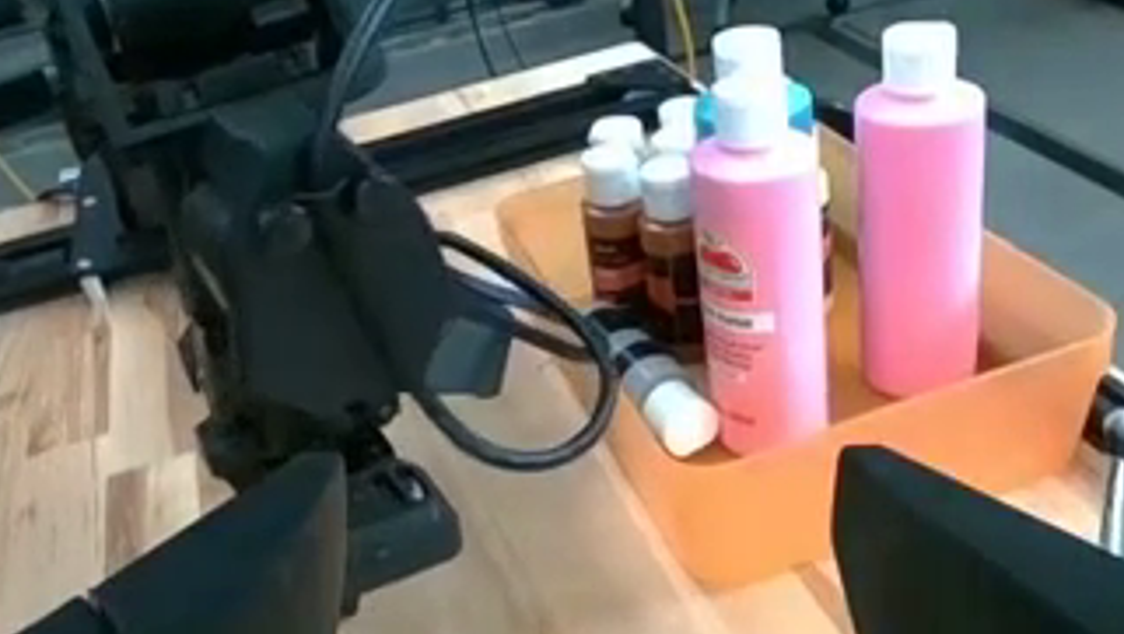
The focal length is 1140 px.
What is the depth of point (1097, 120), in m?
2.530
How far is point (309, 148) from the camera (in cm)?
31.7
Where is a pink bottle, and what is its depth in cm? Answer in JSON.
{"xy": [919, 113], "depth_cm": 44.1}
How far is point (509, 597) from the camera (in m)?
0.446
